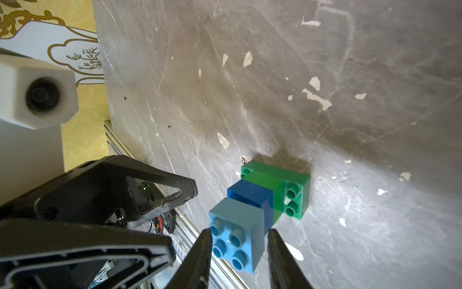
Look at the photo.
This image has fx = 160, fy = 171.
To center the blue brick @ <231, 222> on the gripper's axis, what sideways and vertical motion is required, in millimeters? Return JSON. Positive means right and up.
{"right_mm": -3, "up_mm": 10}
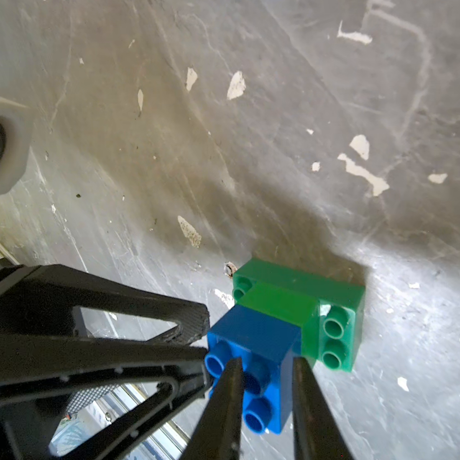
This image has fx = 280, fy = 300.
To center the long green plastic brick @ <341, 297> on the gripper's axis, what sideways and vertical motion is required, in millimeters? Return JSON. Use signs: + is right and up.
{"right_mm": 34, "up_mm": 1}
